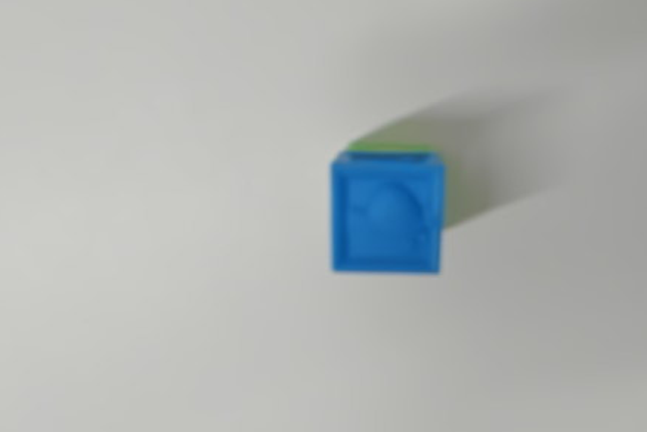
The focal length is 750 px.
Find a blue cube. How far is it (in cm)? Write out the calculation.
Position in the image: (387, 193)
Edges: (332, 211), (441, 213)
Apparent span = √((441 − 332)² + (213 − 211)²) = 109 px
Actual span ≈ 5.2 cm
Distance from the camera = focal length × actual span ÷ apparent span = 750 × 5.2 ÷ 109 = 35.8 cm
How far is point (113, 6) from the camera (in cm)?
42.6
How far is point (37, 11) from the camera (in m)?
0.43
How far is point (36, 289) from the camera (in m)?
0.47
